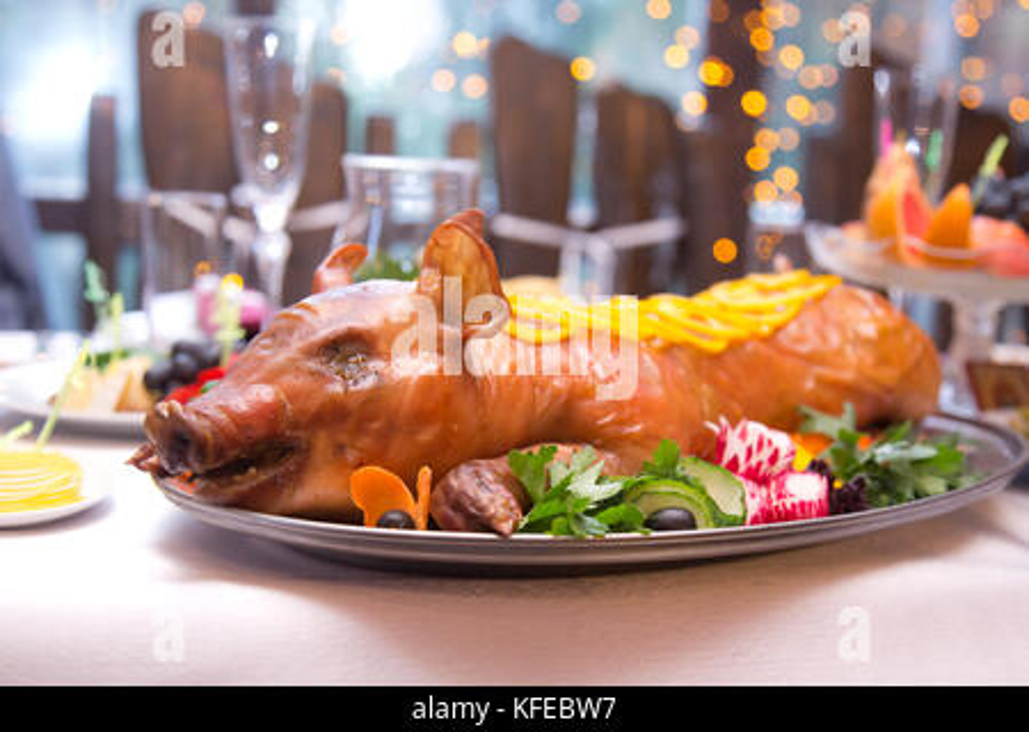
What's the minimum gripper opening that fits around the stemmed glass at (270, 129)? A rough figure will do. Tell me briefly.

About 5 centimeters across.

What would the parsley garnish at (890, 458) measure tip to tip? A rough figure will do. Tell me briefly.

About 9 centimeters.

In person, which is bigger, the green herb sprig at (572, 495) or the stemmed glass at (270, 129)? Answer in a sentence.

bigger is the stemmed glass

